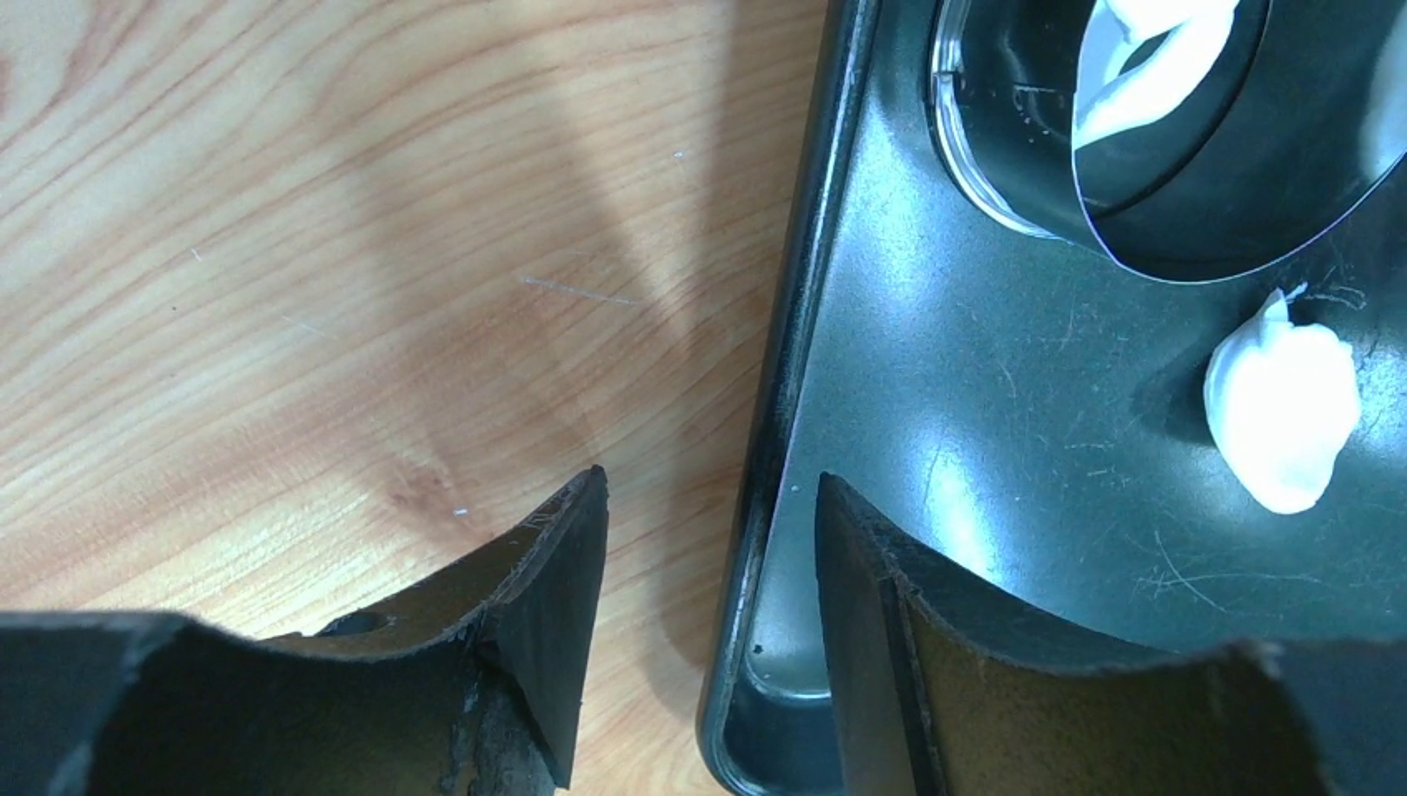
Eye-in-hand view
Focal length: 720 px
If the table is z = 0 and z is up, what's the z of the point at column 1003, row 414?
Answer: 0.0 centimeters.
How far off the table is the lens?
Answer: 12.9 centimeters.
